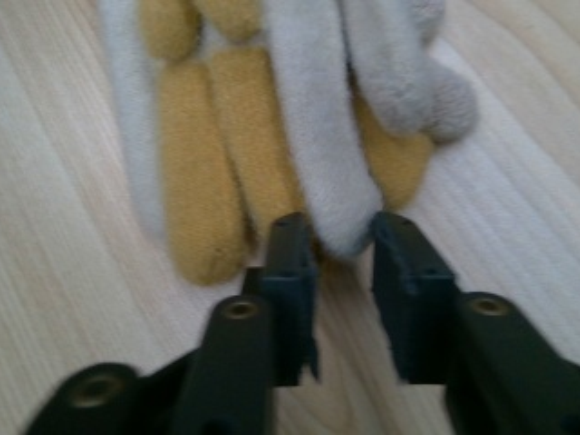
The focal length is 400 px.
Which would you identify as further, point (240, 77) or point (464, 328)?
point (240, 77)

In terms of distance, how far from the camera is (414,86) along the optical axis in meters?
0.10

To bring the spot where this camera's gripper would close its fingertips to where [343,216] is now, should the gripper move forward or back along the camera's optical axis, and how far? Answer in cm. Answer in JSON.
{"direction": "back", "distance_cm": 2.1}

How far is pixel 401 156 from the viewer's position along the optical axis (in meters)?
0.11

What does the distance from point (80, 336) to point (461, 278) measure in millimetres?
118

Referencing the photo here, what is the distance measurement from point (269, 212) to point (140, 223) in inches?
1.81

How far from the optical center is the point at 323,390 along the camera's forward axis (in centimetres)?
11.5

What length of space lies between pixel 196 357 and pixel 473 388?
0.140 feet

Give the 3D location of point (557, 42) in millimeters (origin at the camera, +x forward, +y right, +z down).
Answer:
(127, 89, -58)

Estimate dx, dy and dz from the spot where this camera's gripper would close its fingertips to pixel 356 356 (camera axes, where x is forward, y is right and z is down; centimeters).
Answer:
(0.4, 0.6, 3.5)

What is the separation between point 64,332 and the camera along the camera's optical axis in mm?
124

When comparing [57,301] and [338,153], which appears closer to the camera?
[338,153]

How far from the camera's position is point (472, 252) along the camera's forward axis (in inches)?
4.68

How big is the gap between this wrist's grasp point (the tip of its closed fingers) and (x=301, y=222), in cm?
1.9

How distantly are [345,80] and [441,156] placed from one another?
0.04 m

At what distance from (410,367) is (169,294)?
3.07 inches

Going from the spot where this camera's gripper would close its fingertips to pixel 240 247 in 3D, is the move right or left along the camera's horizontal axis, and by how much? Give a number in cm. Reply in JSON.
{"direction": "left", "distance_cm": 2.8}

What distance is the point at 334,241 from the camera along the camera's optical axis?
90 mm

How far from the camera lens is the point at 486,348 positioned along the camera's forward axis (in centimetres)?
5.6

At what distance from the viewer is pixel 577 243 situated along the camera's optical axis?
0.384 feet

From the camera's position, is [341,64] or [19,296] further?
[19,296]

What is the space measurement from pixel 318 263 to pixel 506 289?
0.189ft

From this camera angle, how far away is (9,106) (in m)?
0.14

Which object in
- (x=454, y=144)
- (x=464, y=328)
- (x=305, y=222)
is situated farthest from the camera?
(x=454, y=144)

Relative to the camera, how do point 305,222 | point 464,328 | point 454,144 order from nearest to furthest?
1. point 464,328
2. point 305,222
3. point 454,144

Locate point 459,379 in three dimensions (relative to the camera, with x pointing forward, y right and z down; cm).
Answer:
(6.5, 2.9, 2.7)

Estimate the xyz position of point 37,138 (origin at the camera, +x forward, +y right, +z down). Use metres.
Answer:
(0.135, -0.085, -0.027)
